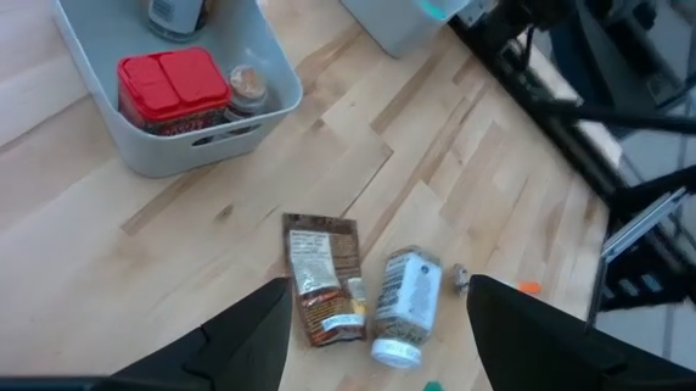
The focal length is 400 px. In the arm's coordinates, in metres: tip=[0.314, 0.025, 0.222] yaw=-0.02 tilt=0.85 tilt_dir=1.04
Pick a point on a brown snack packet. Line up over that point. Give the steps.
Brown snack packet: pixel (320, 236)
Where the gripper would land: (212, 344)
Gap right in the picture: about 0.088 m
Gap up in the picture: about 0.101 m
Picture right, in the arm's axes = (cos(yaw), sin(yaw)) = (cos(-0.02), sin(-0.02)) = (1.000, -0.020)
Picture up, in the arm's axes = (-sin(yaw), cos(yaw)) = (0.020, 1.000)
Move = gap right * picture right + gap up * picture up = 0.088 * (1.000, -0.020) + 0.101 * (0.020, 1.000) = (0.090, 0.099) m
Goal = tip + move = (0.314, 0.025) + (0.090, 0.099) = (0.404, 0.124) m
Distance to move = sqrt(0.090^2 + 0.099^2) = 0.134 m
Lined up already (within 0.02 m)? 0.134 >= 0.02, so no
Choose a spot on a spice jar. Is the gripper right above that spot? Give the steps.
Spice jar: pixel (407, 305)
Where the gripper would land: (212, 344)
Gap right in the picture: about 0.157 m
Gap up in the picture: about 0.036 m
Picture right, in the arm's axes = (cos(yaw), sin(yaw)) = (cos(-0.02), sin(-0.02)) = (1.000, -0.020)
Picture up, in the arm's axes = (-sin(yaw), cos(yaw)) = (0.020, 1.000)
Move = gap right * picture right + gap up * picture up = 0.157 * (1.000, -0.020) + 0.036 * (0.020, 1.000) = (0.158, 0.033) m
Goal = tip + move = (0.314, 0.025) + (0.158, 0.033) = (0.472, 0.058) m
Distance to move = sqrt(0.158^2 + 0.033^2) = 0.161 m
Lined up (within 0.02 m)? 0.161 >= 0.02, so no
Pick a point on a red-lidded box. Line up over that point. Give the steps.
Red-lidded box: pixel (174, 89)
Where the gripper would land: (212, 344)
Gap right in the picture: about -0.060 m
Gap up in the picture: about 0.155 m
Picture right, in the arm's axes = (cos(yaw), sin(yaw)) = (cos(-0.02), sin(-0.02)) = (1.000, -0.020)
Picture up, in the arm's axes = (-sin(yaw), cos(yaw)) = (0.020, 1.000)
Move = gap right * picture right + gap up * picture up = -0.060 * (1.000, -0.020) + 0.155 * (0.020, 1.000) = (-0.057, 0.156) m
Goal = tip + move = (0.314, 0.025) + (-0.057, 0.156) = (0.257, 0.181) m
Distance to move = sqrt((-0.057)^2 + 0.156^2) = 0.166 m
Lined up already (within 0.02 m)? 0.166 >= 0.02, so no
